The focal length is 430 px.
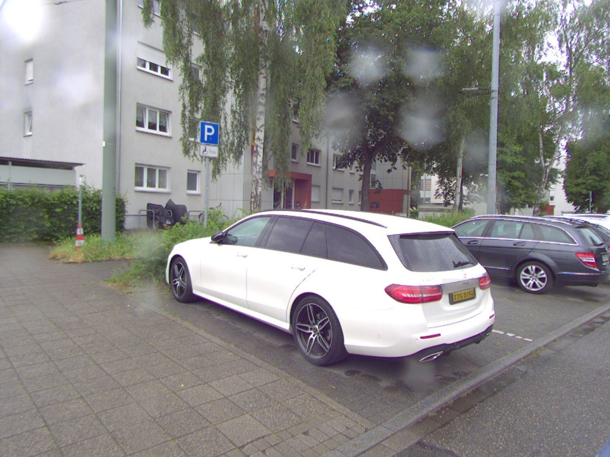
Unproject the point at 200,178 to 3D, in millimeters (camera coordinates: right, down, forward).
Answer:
(-5515, -2514, 22320)

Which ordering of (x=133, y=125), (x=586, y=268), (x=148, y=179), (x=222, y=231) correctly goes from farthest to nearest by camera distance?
(x=148, y=179)
(x=133, y=125)
(x=586, y=268)
(x=222, y=231)

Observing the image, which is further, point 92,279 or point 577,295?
point 577,295

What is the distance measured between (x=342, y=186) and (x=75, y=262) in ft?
93.1

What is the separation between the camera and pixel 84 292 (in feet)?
20.9

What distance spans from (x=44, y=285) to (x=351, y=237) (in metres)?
5.32

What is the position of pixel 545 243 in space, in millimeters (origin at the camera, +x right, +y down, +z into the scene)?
(4622, 272, 8441)

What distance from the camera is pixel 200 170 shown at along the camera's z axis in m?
22.3

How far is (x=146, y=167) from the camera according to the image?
64.3 ft

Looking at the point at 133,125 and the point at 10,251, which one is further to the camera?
the point at 133,125

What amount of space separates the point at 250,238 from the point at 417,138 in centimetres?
2451

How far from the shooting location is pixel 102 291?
21.4ft

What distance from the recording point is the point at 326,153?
110ft

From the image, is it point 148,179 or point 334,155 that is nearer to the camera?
point 148,179

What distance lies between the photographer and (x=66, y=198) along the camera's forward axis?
12.4m

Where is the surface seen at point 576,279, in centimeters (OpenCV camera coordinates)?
(499, 90, 814)

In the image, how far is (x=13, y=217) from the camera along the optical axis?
11.5 m

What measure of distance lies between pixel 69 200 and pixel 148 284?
23.8 ft

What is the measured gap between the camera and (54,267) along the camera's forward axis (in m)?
8.27

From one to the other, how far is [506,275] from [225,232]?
620 centimetres

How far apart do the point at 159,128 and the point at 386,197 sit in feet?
76.5

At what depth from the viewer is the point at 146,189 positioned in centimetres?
1965

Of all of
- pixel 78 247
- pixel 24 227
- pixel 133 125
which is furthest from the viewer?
pixel 133 125
